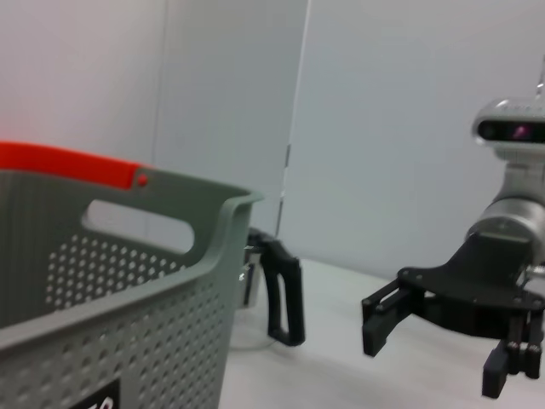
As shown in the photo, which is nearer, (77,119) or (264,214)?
(77,119)

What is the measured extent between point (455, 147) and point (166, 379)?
0.69 metres

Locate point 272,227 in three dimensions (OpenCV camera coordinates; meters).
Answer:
(0.011, 0.037, 0.974)

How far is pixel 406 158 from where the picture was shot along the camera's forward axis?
878 millimetres

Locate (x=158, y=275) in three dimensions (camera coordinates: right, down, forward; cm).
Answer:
(-8.8, 5.6, 42.5)

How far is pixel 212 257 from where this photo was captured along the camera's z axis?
301mm

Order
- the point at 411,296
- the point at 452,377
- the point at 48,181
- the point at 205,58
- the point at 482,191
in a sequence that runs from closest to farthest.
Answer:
the point at 411,296, the point at 48,181, the point at 452,377, the point at 205,58, the point at 482,191

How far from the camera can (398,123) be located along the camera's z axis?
0.88 m

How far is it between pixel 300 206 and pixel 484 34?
412 mm

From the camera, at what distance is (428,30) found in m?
0.84

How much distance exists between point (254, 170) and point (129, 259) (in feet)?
1.47

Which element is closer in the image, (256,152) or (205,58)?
(205,58)

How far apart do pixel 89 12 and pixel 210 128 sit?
9.82 inches

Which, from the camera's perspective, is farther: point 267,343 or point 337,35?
point 337,35

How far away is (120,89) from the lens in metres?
0.56

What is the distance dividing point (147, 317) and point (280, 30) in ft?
2.23

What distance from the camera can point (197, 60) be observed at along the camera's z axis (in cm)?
66.8

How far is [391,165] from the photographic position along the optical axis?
2.917 feet

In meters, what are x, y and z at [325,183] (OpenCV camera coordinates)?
(0.107, -0.044, 0.941)

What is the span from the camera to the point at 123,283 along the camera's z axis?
1.440 feet

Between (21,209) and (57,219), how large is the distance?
3.1cm

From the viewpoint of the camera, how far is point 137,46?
0.57 m

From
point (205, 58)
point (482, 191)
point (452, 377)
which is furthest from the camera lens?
point (482, 191)
